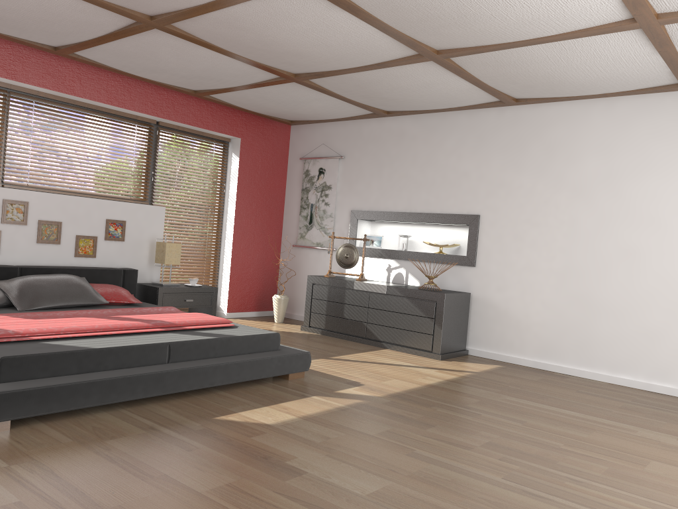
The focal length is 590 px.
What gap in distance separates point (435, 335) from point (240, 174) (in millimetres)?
3024

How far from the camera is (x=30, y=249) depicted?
5015 millimetres

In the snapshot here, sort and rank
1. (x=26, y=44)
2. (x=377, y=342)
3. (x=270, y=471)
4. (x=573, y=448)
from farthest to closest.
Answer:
(x=377, y=342)
(x=26, y=44)
(x=573, y=448)
(x=270, y=471)

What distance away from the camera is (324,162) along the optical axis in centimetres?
704

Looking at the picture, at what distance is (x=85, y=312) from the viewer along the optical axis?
409 centimetres

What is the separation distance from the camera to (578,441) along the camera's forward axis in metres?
3.23

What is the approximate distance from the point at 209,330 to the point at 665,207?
12.1 feet

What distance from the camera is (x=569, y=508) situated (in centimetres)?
233

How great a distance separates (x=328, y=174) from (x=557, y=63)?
3376 millimetres

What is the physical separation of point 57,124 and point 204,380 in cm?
324

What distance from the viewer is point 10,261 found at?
4900mm

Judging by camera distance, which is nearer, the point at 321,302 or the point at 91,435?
the point at 91,435

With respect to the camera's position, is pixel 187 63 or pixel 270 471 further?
pixel 187 63

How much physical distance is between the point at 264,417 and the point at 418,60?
2752mm

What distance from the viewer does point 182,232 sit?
6533 mm

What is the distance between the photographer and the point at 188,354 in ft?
11.7

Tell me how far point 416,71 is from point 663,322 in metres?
2.80

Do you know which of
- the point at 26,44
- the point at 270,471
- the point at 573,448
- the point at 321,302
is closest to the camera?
the point at 270,471

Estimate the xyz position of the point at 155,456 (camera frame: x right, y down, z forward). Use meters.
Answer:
(-0.78, 0.86, 2.50)

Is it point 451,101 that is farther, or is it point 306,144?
point 306,144

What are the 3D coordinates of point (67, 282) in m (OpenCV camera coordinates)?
(-2.11, 0.21, 4.55)

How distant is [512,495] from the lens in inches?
94.8

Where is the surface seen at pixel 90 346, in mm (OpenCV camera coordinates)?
(-1327, 493, 3134)
